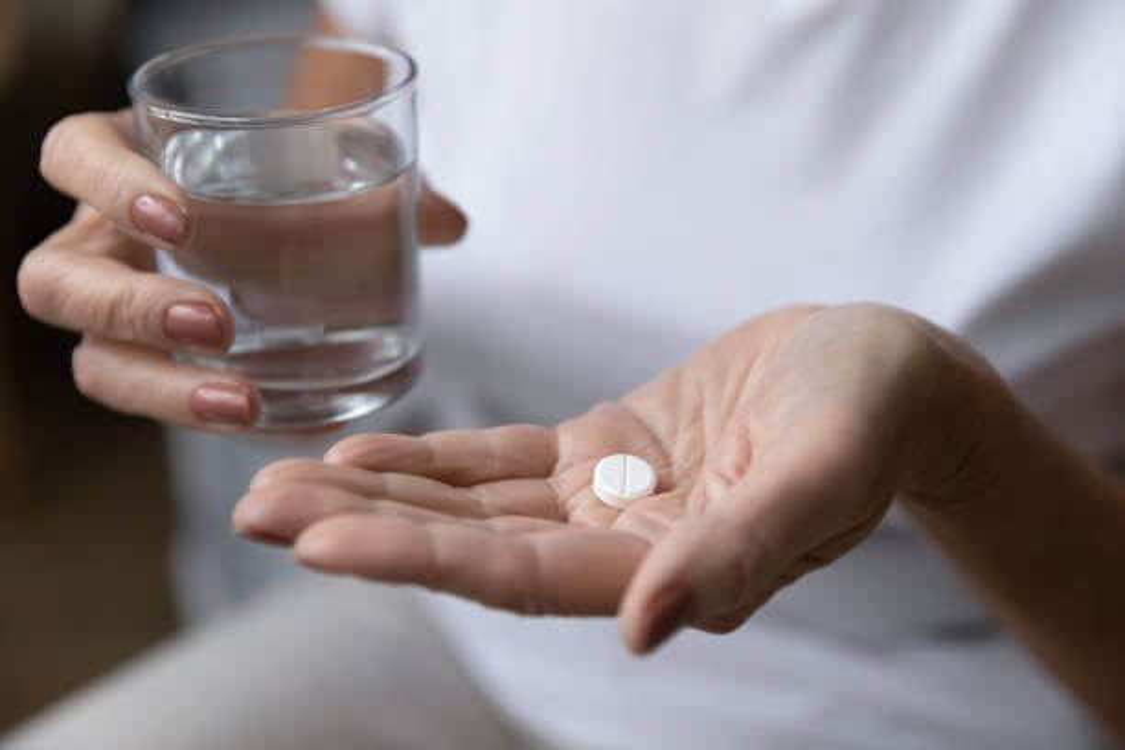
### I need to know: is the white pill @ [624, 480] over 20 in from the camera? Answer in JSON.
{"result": false}

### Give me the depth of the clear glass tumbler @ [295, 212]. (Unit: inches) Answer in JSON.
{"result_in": 17}

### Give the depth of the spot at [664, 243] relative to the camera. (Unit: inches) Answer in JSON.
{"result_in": 22}

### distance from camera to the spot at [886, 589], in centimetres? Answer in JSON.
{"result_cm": 55}

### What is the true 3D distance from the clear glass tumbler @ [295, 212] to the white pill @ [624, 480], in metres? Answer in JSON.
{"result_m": 0.11}

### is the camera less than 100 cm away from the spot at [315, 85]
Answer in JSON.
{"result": true}

